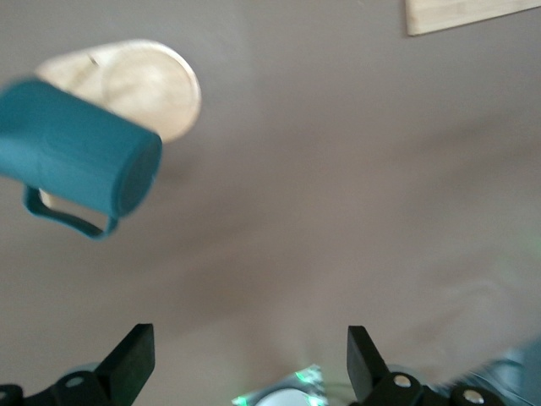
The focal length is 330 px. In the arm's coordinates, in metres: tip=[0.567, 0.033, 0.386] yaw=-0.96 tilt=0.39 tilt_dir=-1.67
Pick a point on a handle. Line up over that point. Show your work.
Handle: at (32, 202)
Going straight down, the gripper lands at: (192, 169)
Error right in the image ≈ -0.154 m
Error up in the image ≈ 0.025 m (measured in the arm's xy plane; from this camera angle, the point appears below the landing spot)
Image right, in the arm's axes = (cos(yaw), sin(yaw)) = (cos(-0.96), sin(-0.96)) = (0.574, -0.819)
Image up, in the arm's axes = (-sin(yaw), cos(yaw)) = (0.819, 0.574)
Move = error right * image right + error up * image up = -0.154 * (0.574, -0.819) + 0.025 * (0.819, 0.574) = (-0.068, 0.140) m
Goal = tip + move = (0.567, 0.033) + (-0.068, 0.140) = (0.499, 0.173) m
Distance to move = sqrt((-0.068)^2 + 0.140^2) = 0.156 m
Lined up to begin with (within 0.02 m)? 0.156 >= 0.02, so no
